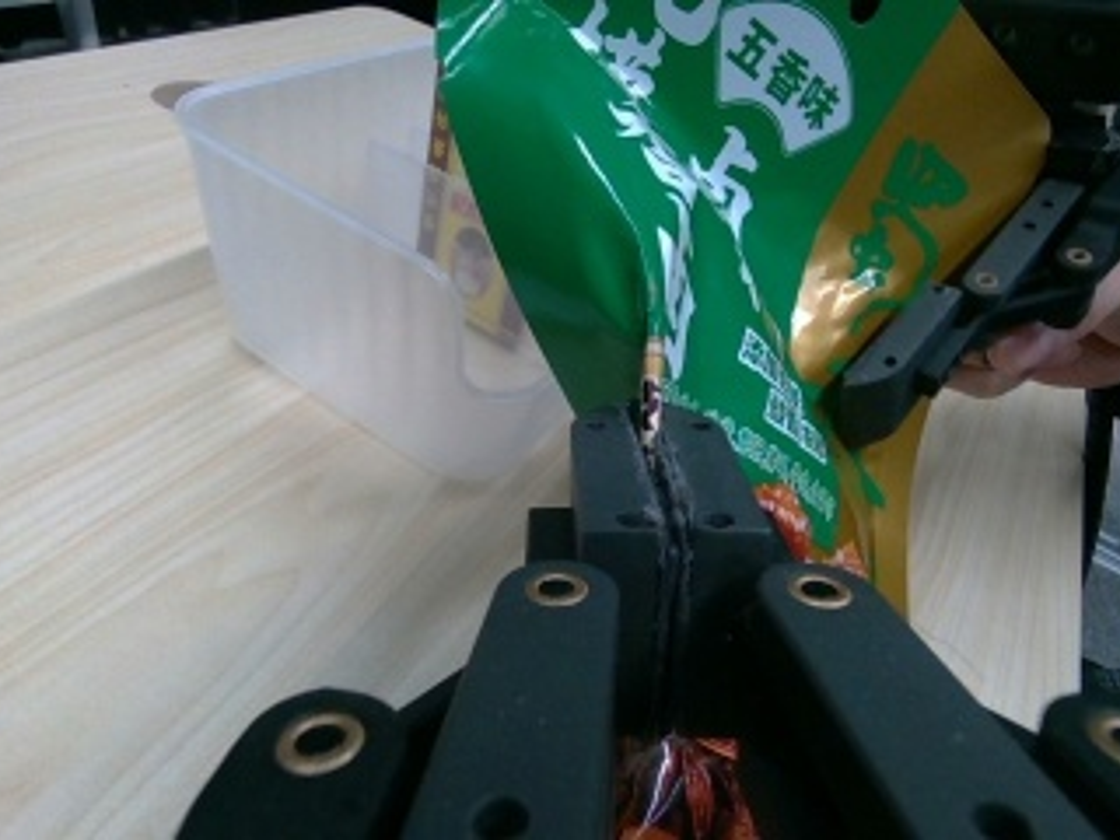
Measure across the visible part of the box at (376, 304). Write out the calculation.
Real size ≈ 15.5 cm
Edge pixels: (287, 70), (439, 469)
Size in the image = √((439 − 287)² + (469 − 70)²) = 427 px
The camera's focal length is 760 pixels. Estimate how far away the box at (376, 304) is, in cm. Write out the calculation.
Depth = focal length × real size / size in the image = 760 × 15.5 / 427 = 27.6 cm
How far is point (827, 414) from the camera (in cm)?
18.1
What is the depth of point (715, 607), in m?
0.080
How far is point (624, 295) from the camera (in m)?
0.128
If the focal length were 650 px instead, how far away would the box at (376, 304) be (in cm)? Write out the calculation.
Depth = focal length × real size / size in the image = 650 × 15.5 / 427 = 23.6 cm
